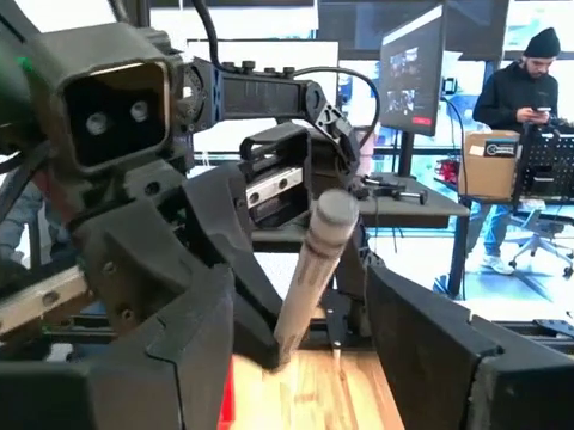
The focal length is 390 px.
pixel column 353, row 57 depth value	3.359 meters
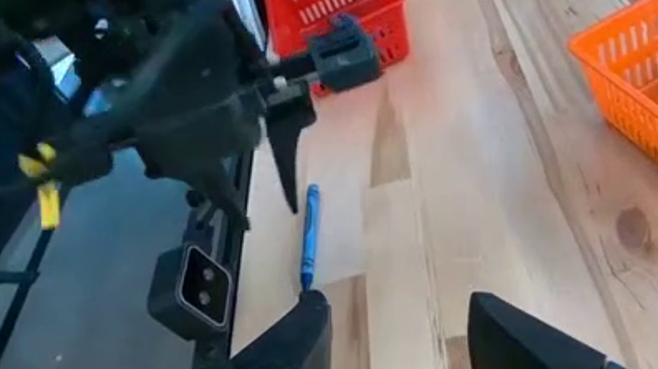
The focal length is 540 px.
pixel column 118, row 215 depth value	2.053 meters
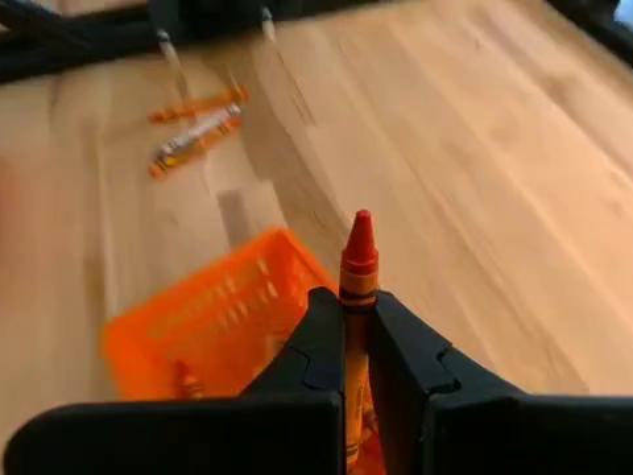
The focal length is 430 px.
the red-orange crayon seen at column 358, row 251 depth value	0.090 meters
